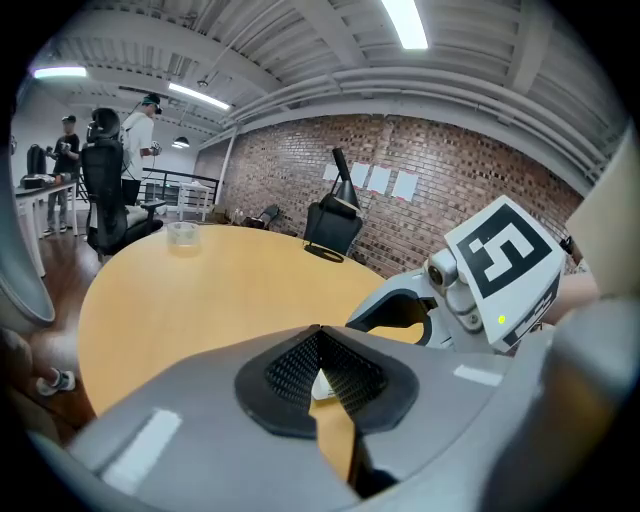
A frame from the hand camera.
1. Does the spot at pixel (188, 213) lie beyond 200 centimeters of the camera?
yes
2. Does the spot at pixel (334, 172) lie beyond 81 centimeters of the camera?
yes
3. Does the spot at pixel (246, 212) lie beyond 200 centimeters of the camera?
yes
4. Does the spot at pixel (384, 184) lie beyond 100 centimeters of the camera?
yes
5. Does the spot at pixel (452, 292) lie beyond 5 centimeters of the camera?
yes
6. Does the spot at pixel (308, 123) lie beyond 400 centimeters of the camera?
no
